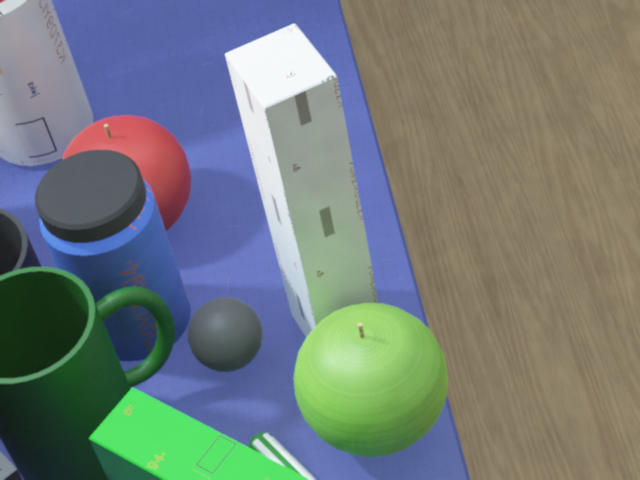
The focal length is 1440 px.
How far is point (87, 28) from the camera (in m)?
1.060
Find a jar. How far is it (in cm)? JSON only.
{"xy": [112, 241], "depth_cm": 76.9}
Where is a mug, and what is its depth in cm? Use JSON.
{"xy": [73, 386], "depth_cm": 72.9}
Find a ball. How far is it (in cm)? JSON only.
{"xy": [225, 334], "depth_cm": 80.2}
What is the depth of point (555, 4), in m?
2.258
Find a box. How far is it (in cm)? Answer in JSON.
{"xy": [304, 173], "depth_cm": 71.0}
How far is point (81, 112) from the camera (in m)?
0.960
